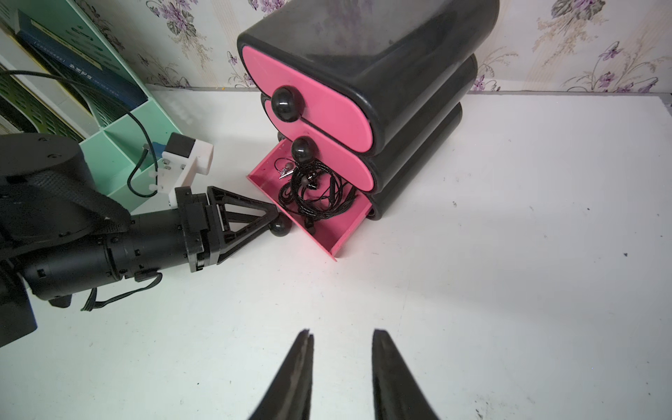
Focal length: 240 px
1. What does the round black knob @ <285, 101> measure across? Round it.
I'd estimate 3cm.
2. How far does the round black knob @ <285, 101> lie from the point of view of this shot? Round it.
The depth is 21cm.
